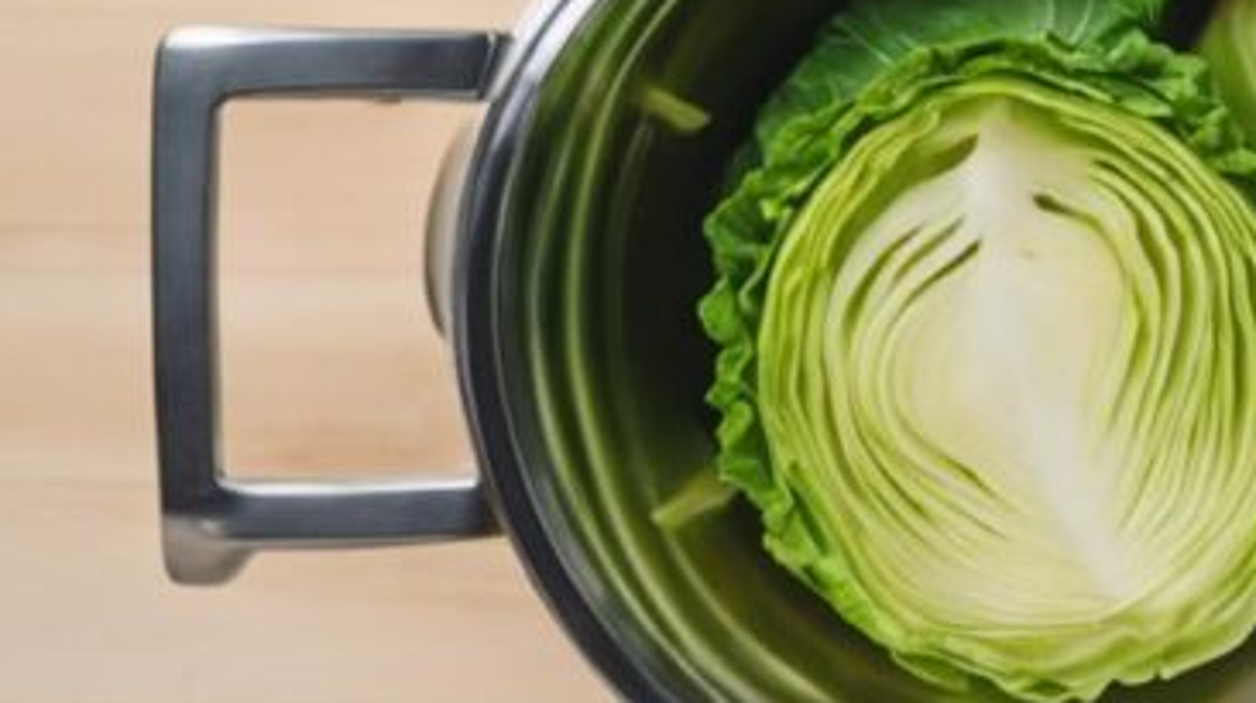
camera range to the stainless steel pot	0.819 m.
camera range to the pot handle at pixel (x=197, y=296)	0.785 m.
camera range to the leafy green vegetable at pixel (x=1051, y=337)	0.783 m.
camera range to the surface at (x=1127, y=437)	0.787 m.
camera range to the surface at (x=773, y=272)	0.782 m.
